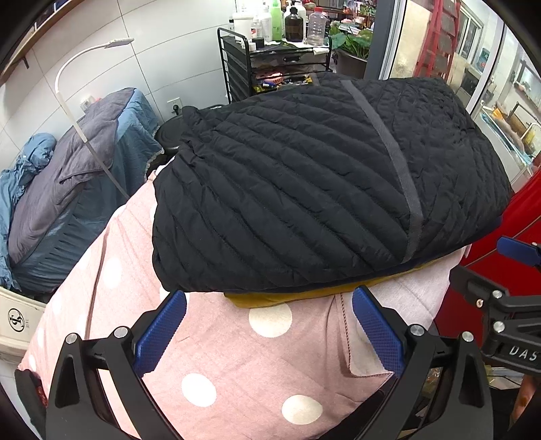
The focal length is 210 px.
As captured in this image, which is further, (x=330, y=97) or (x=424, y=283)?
(x=424, y=283)

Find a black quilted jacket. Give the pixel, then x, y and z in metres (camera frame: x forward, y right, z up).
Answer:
[304, 182], at (0.177, 0.030, 0.039)

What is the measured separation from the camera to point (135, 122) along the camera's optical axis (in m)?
0.66

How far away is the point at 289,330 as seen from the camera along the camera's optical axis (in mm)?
309

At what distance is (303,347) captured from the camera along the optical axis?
0.967 ft

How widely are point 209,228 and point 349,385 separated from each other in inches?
13.33

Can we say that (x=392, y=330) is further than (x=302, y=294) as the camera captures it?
No

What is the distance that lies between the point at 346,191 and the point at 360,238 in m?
0.04

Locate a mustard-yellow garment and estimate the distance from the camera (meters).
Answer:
(270, 298), 0.317 meters

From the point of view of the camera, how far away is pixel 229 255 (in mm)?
171

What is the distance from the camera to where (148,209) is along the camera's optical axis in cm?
43.2

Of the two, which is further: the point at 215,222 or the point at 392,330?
the point at 215,222

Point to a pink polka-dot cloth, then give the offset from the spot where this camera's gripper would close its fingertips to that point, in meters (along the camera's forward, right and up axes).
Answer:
(236, 358), offset (0.166, -0.056, -0.188)

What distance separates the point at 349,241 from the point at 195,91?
1334mm

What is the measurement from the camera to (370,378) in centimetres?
25.7

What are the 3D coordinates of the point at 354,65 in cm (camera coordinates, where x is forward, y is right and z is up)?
(165.2, 94.4, 179.1)

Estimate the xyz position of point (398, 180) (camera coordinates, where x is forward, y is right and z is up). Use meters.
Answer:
(0.161, 0.118, 0.043)

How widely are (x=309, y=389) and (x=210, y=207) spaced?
32.3cm

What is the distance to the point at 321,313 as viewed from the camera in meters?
0.31

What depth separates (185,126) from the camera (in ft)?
0.81
